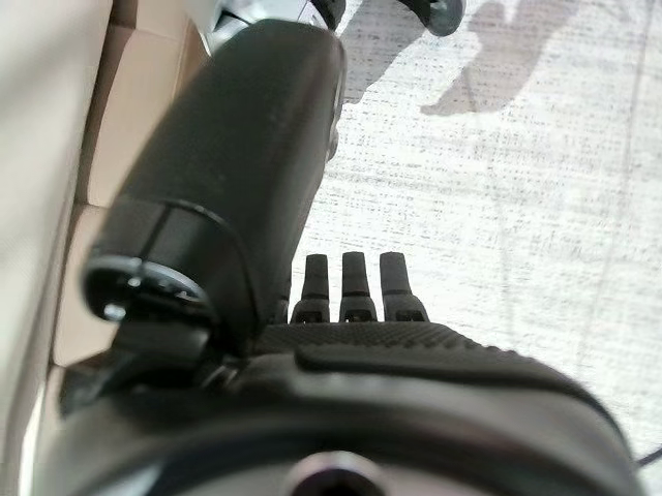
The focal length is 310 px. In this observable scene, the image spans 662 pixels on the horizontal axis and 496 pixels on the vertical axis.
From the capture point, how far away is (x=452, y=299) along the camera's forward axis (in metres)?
0.622

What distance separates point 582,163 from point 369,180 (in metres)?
0.387

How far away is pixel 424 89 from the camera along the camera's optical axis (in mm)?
597

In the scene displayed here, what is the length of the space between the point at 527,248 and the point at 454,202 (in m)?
0.162

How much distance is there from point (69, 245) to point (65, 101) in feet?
0.588

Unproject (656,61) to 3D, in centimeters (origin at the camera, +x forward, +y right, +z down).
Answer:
(54.4, 63.0, -33.2)

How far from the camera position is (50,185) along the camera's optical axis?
36.8 cm

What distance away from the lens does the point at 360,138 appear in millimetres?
616

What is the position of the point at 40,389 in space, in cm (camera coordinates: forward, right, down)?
(44.4, -37.9, 20.6)

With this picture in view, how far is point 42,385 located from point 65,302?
0.130 m

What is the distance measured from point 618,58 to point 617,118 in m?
0.107

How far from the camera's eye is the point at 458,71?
1.934 feet

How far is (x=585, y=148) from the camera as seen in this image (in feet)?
1.883

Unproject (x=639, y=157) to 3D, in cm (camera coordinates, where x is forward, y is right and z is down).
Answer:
(56.3, 60.9, -16.1)

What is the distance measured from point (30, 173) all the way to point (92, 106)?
10.8 cm

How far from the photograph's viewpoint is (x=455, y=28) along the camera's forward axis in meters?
0.541

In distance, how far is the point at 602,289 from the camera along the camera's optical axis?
59.0 centimetres

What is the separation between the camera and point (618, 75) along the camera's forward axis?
556mm
